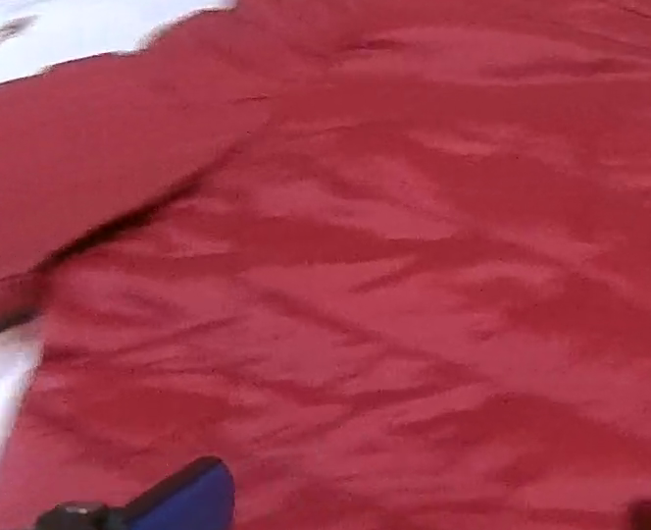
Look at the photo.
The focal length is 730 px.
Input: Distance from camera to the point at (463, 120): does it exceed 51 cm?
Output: no
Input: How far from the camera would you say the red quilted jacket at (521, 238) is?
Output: 23.5 cm
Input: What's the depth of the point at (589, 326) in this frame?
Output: 20.7 cm
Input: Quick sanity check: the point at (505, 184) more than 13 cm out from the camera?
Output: yes
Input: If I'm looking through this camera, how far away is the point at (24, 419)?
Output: 20.8 cm
